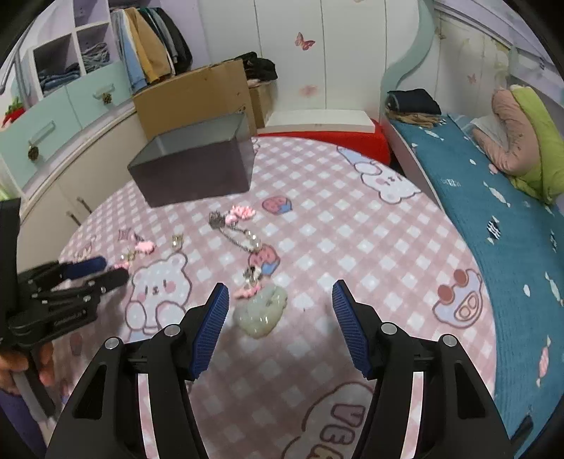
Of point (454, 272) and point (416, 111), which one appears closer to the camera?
point (454, 272)

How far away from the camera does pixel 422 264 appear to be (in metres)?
0.16

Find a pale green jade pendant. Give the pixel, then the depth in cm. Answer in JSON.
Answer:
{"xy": [263, 314], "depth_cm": 15.1}

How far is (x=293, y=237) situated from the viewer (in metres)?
0.20

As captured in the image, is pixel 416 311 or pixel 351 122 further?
pixel 351 122

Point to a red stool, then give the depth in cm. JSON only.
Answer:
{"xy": [335, 138], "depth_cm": 111.6}

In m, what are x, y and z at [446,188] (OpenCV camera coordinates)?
(0.625, -0.173, 0.619)

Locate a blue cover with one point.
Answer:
[494,219]

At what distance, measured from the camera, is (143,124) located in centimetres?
78.4

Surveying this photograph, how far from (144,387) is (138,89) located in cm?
121.8

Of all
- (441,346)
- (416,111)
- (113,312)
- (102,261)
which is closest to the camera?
(441,346)

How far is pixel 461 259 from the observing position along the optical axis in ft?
0.49

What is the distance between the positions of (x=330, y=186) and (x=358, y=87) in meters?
1.38

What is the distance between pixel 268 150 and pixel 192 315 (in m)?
0.27

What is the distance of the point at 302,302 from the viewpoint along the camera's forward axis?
15.4 cm

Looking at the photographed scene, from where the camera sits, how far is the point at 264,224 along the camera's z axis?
210 millimetres

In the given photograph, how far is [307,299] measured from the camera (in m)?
0.15

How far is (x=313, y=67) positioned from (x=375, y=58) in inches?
16.70

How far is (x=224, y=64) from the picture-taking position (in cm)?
65.1

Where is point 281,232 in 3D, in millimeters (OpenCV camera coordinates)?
(3, -2, 201)
